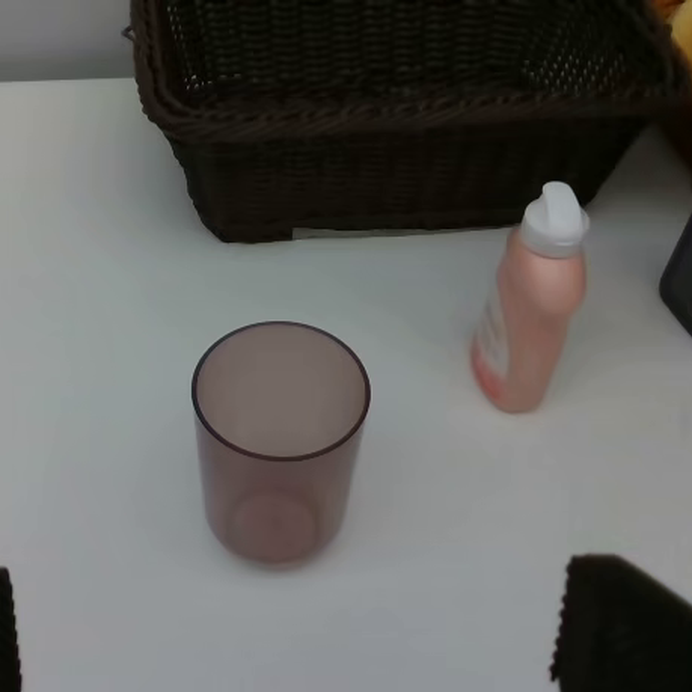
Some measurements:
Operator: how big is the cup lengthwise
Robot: approx. 10.9 cm
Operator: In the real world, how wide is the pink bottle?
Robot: approx. 4.0 cm
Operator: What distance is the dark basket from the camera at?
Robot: approx. 49.1 cm
